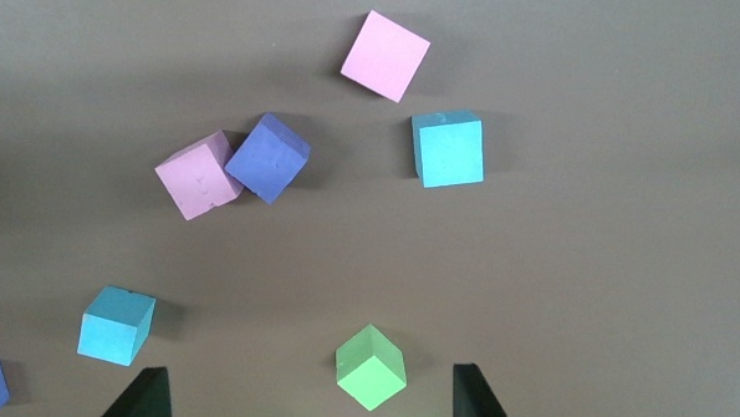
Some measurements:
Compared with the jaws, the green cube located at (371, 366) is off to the right.
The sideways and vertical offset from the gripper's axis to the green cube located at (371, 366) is 45 mm right and 181 mm down.
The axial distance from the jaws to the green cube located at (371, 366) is 371 mm.
